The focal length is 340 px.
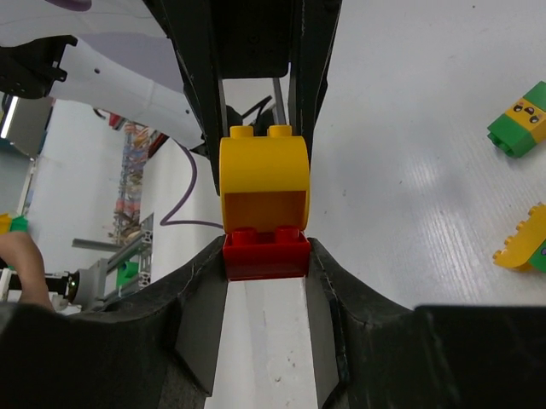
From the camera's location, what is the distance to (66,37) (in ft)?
1.223

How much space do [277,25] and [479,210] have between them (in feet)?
0.935

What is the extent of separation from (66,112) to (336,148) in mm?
2680

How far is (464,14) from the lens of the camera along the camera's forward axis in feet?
1.329

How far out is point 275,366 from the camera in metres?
0.476

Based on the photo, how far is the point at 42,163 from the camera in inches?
88.17

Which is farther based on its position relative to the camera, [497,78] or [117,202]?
[117,202]

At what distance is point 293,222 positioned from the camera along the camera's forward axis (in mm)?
126

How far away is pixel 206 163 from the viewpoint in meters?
0.792

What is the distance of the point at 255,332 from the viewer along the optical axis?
539 millimetres

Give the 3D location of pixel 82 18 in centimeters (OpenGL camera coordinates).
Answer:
(-16.7, 15.6, -28.0)

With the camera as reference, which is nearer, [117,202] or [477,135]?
[477,135]

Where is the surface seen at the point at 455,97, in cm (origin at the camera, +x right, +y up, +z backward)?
(20.5, 12.3, -38.8)

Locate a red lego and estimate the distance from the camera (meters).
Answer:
[264, 252], 0.124 meters

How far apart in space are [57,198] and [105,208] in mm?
289

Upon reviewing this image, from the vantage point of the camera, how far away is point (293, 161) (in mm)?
117

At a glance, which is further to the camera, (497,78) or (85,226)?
(85,226)

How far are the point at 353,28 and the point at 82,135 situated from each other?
2492 mm
